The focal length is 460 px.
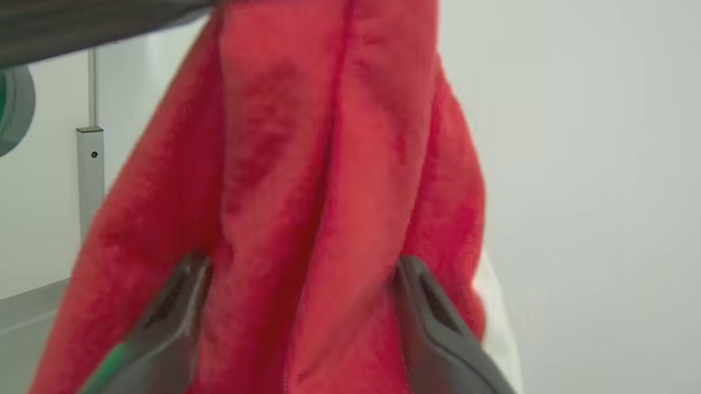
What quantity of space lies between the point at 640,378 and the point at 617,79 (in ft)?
1.069

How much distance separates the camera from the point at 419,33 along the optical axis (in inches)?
3.92

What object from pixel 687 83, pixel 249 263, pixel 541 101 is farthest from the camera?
pixel 541 101

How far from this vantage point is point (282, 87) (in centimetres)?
9.6

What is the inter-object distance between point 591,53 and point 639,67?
1.82 inches

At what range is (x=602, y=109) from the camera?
1.635 feet

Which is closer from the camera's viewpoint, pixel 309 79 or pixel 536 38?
pixel 309 79

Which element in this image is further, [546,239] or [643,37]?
[546,239]

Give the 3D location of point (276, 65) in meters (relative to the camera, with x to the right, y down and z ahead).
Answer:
(-0.016, -0.027, 0.095)

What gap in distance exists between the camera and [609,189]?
506 millimetres

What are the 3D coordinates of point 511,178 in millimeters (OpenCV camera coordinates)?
(188, -21, 560)

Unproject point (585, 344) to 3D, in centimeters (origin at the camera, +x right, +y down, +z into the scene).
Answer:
(27.3, 17.3, 54.1)

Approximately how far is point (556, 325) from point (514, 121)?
247mm

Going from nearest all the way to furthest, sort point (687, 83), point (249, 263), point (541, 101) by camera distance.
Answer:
point (249, 263) → point (687, 83) → point (541, 101)

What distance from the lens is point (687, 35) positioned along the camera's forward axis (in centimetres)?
45.0

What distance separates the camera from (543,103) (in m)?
0.529

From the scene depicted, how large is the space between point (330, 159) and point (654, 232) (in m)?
0.501

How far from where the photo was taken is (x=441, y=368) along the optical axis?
0.077 metres

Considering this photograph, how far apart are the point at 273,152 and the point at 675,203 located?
50.6 centimetres

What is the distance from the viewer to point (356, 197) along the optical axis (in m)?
0.098

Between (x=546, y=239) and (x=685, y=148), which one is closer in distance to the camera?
(x=685, y=148)

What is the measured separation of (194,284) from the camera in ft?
0.304

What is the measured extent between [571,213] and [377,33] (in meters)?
0.496
